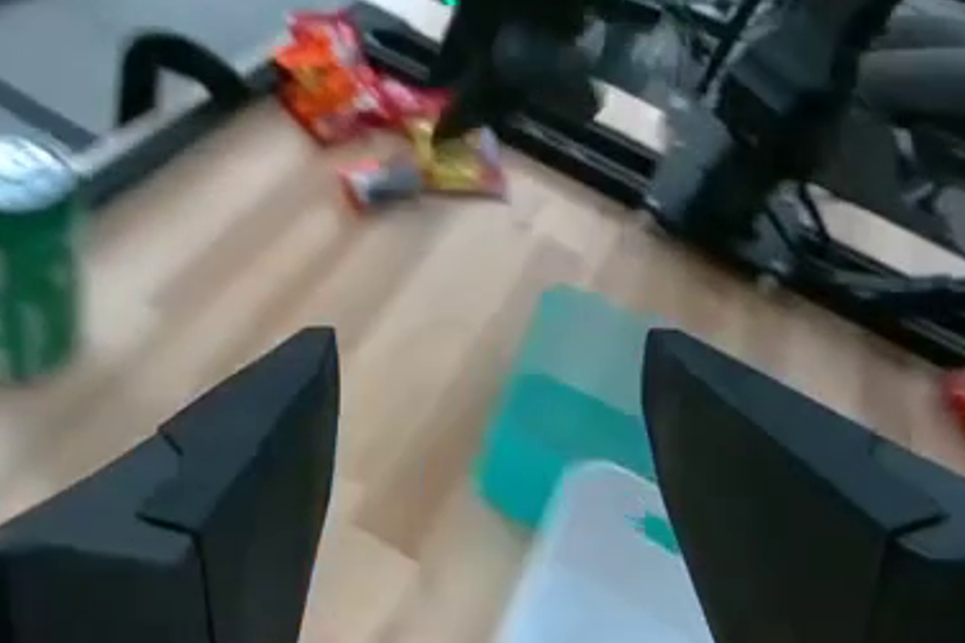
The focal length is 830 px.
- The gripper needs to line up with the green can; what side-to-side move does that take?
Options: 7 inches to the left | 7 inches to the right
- 7 inches to the left
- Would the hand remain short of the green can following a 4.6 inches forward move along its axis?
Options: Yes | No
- Yes
